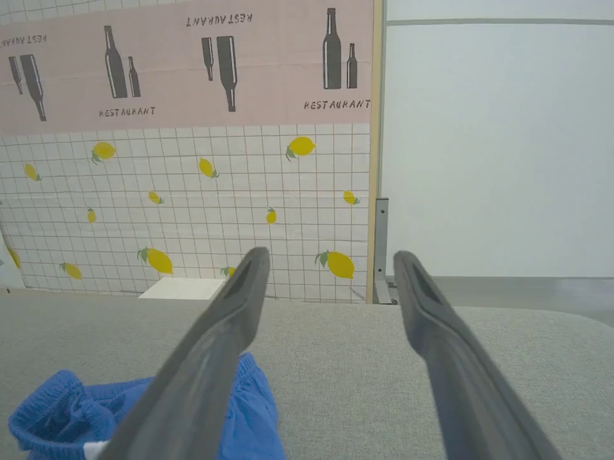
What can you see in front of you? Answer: I see a crumpled piece of blue fabric on a grey surface, with a board covered in lemon and bottle patterns and a plain white panel behind it.
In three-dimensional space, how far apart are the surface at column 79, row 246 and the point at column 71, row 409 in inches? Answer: 42.2
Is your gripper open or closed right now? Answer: My gripper is open.
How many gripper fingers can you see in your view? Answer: I can see two gripper fingers.
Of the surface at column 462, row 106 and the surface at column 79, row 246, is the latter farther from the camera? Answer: Yes
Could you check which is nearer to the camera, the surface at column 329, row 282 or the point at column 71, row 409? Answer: point at column 71, row 409
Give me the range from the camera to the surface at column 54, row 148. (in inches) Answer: 38.2
